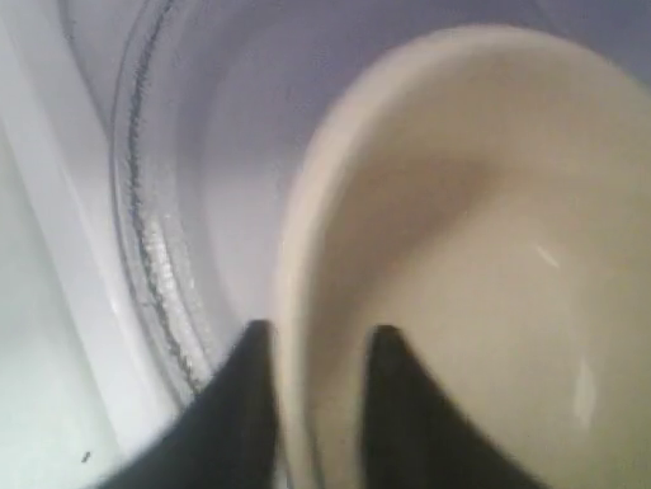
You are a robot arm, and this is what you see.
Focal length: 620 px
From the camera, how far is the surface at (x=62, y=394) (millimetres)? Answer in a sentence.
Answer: The camera sees the surface at (x=62, y=394) at a depth of 171 millimetres.
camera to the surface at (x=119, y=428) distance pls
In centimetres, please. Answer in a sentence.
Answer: The estimated depth of the surface at (x=119, y=428) from the camera is 17.3 centimetres.
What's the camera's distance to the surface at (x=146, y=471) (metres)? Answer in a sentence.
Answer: The distance from the camera to the surface at (x=146, y=471) is 0.070 metres.
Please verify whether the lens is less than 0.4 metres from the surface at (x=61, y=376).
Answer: yep
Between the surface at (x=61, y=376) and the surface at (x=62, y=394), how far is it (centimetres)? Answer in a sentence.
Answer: The actual distance between the surface at (x=62, y=394) and the surface at (x=61, y=376) is close to 0.5 centimetres.
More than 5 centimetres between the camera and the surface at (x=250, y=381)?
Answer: yep
